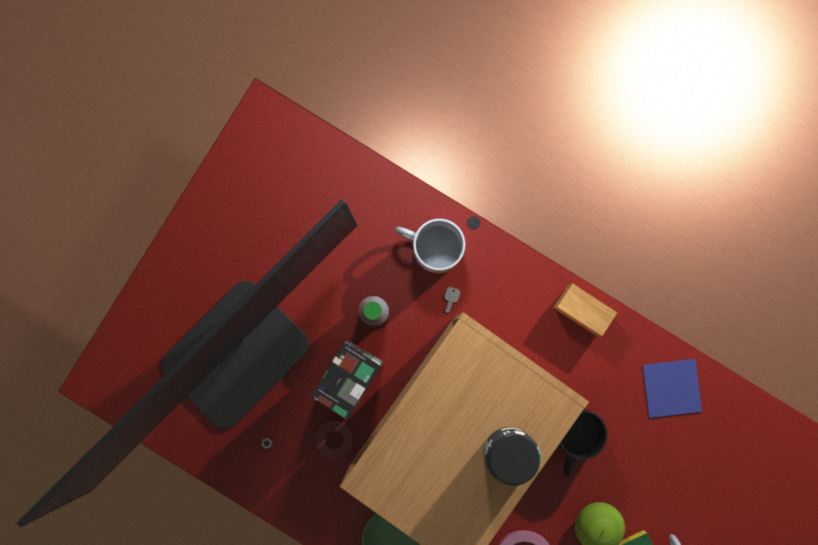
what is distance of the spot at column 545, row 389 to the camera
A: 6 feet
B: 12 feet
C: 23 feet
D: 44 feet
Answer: A: 6 feet
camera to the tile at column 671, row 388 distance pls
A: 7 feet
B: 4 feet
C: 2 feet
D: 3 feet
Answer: A: 7 feet
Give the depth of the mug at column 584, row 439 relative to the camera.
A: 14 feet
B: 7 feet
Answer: B: 7 feet
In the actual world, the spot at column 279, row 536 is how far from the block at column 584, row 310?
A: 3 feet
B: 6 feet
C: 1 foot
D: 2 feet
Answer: A: 3 feet
